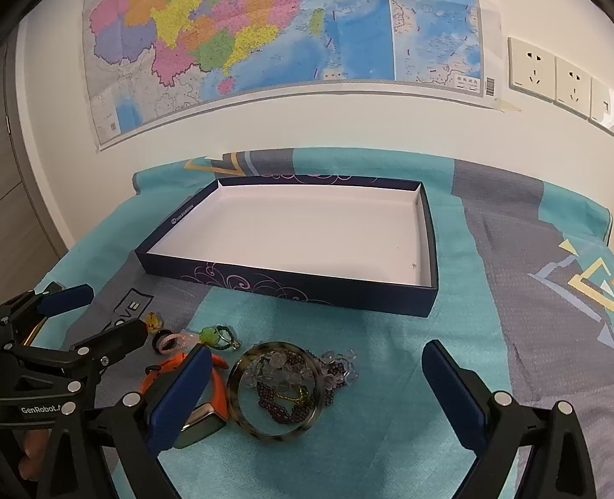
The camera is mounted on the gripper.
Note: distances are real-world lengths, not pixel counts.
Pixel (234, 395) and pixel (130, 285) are 7.9 inches apart.
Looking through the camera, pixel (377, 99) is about 12.9 inches away.
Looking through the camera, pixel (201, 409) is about 4.6 inches away.
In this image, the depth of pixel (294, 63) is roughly 12.8 inches.
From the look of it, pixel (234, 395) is 5.3 inches from the camera.
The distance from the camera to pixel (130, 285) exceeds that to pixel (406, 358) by 3.7 inches.
